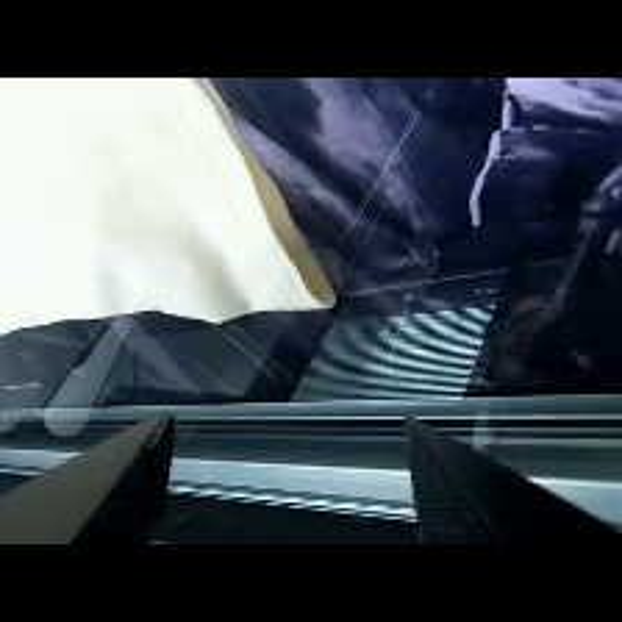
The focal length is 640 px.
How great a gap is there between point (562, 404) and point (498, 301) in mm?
52

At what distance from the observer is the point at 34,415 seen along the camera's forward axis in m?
0.462

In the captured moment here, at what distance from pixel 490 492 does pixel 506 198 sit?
9.5 cm

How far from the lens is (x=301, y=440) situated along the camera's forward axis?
0.330 metres

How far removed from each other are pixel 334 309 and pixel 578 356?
88 millimetres

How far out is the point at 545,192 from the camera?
0.176 m

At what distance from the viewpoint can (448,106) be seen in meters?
0.170

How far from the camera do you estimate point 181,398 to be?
35.3 centimetres

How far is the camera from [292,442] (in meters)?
0.336

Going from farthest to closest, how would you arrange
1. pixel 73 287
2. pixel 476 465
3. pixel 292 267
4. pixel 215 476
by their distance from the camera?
pixel 215 476
pixel 73 287
pixel 292 267
pixel 476 465

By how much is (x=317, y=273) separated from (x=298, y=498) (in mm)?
182

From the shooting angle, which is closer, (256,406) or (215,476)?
(256,406)

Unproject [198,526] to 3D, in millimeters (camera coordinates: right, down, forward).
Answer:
(-47, 119, 417)

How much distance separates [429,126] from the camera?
0.177 metres

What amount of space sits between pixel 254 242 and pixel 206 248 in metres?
0.024

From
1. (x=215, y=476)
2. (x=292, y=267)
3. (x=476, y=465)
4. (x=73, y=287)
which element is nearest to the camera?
(x=476, y=465)

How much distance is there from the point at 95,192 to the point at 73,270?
59 millimetres

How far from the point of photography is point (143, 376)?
0.354m

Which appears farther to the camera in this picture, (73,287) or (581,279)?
(73,287)

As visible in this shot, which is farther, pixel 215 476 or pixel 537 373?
pixel 215 476

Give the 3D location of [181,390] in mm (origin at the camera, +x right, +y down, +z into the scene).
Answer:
(-49, 25, 347)

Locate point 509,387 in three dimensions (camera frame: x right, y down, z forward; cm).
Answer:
(8.9, 1.6, 23.8)

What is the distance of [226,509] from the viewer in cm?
41.1
